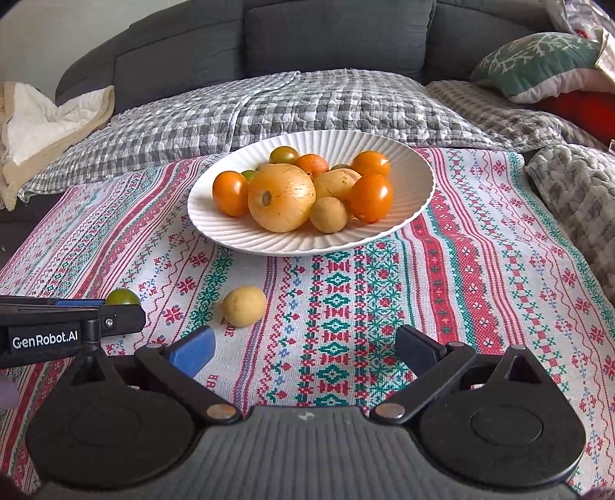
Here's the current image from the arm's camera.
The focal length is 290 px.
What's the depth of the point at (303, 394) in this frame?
Approximately 0.137m.

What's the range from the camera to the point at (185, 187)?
Approximately 0.321m.

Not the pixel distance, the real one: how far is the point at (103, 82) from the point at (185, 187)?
Approximately 1.065m.

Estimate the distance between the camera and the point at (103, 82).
Approximately 0.790m.

